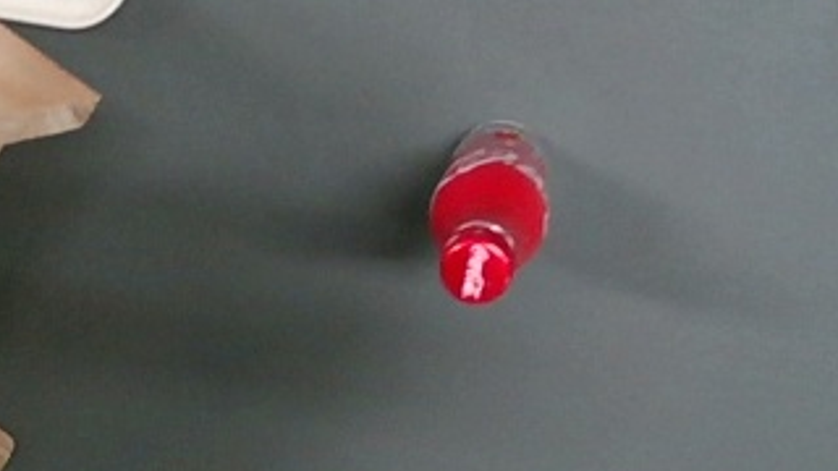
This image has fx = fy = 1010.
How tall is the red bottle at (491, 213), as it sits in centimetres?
19.1 cm
